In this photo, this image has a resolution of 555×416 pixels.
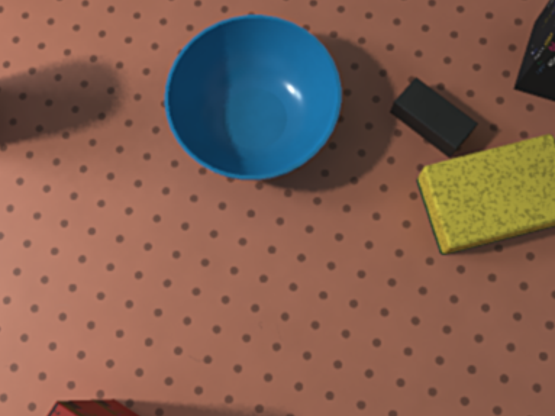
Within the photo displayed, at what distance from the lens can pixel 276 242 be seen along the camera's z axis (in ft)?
1.93

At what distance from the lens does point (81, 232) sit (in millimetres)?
591

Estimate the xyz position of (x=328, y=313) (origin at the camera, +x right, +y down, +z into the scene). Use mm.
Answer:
(42, 91, 571)

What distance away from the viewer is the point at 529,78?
60.1cm

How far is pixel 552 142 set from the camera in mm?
576

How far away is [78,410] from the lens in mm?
419

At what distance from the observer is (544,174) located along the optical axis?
0.57 m

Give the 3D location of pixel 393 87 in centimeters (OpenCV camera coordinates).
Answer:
(10.4, -10.8, 62.7)

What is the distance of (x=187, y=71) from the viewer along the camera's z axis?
23.35 inches

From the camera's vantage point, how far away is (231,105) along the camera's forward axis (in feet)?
2.03

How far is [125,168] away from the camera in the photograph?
1.992 ft
